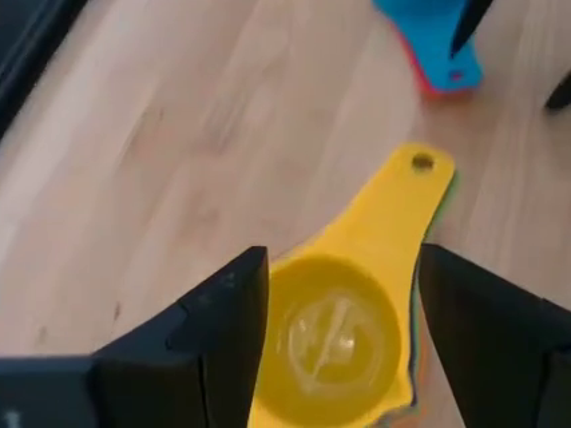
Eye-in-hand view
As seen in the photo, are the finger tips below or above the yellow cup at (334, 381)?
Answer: Above
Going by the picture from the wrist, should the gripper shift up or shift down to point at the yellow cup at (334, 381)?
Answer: Down
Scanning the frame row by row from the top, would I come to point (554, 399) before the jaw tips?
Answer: No
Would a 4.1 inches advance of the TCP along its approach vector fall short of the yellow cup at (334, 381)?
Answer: No
